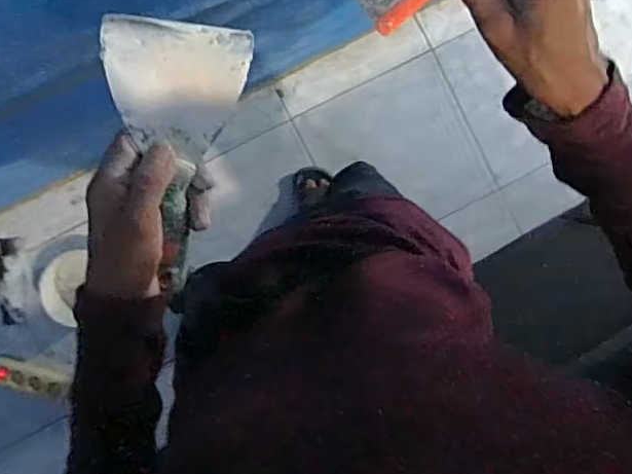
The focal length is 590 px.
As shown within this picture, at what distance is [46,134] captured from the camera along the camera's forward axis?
1.121 meters

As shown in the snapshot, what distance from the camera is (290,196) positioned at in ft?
4.940

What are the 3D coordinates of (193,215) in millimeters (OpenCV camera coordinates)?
(-89, -17, 440)

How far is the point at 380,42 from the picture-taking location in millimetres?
1476

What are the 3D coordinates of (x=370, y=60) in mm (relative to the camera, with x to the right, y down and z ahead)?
(141, -458, 1493)

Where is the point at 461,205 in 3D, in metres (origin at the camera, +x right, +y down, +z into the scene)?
(0.399, -0.088, 1.599)

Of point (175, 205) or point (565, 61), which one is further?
point (175, 205)

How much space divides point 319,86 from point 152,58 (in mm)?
1097

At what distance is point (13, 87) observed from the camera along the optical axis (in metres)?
1.041

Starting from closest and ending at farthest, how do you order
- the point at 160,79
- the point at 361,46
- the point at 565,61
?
the point at 565,61 < the point at 160,79 < the point at 361,46

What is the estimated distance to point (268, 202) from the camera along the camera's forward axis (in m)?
1.502

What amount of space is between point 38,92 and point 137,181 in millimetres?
797

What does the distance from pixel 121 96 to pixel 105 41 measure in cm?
3.6

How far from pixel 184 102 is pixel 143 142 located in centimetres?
4.0

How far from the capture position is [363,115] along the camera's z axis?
150.6 cm

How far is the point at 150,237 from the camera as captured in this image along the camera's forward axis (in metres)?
0.409

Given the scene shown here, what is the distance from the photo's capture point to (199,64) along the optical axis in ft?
1.308

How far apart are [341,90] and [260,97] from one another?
0.210 m

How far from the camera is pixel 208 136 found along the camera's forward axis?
424 millimetres

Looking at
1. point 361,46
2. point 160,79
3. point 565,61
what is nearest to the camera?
point 565,61

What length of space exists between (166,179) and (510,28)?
0.242 meters

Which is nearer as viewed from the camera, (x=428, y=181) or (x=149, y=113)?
(x=149, y=113)

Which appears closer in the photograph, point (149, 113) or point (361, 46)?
point (149, 113)
